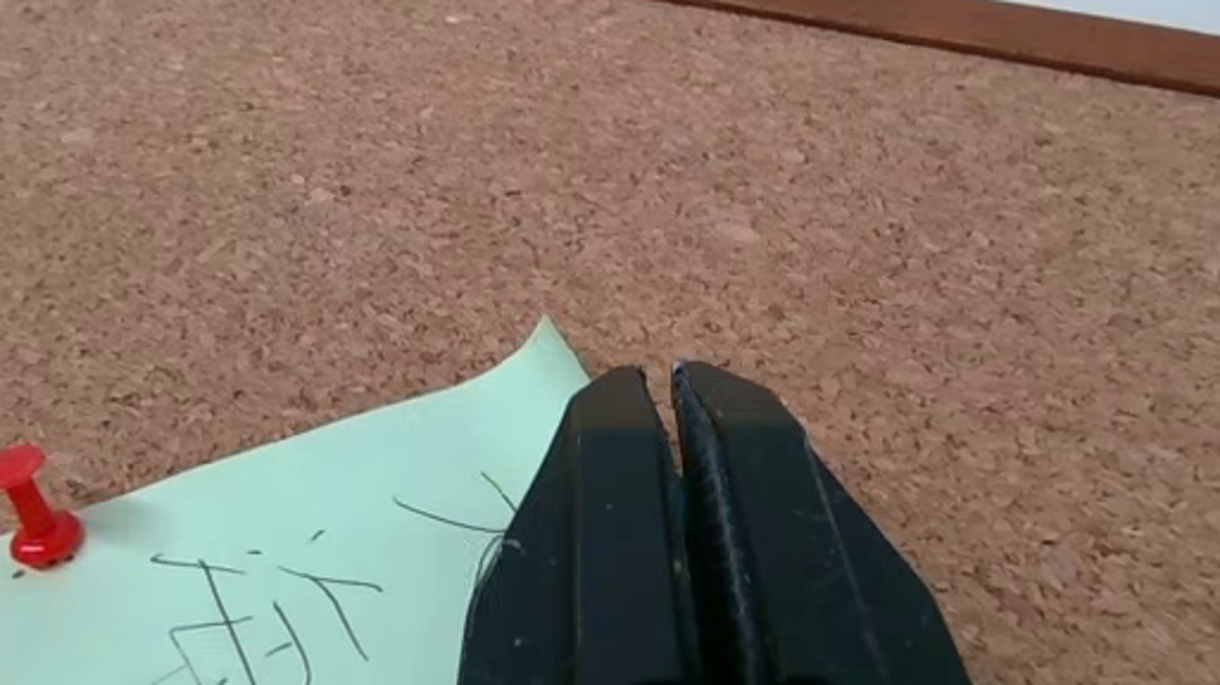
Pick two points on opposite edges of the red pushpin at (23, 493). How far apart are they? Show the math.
Real span ≈ 1.5 cm
Edge pixels: (2, 450), (58, 562)
Span in pixels = sqrt((58 - 2)^2 + (562 - 450)^2) = 125 px
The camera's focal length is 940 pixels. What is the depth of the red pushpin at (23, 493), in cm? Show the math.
Depth = focal length * real span / span in pixels = 940 * 1.5 / 125 = 11.3 cm
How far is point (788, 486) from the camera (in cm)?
7.1
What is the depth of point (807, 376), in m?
0.121
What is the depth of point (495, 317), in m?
0.131
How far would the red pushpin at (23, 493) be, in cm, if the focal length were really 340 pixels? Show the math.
Depth = focal length * real span / span in pixels = 340 * 1.5 / 125 = 4.1 cm
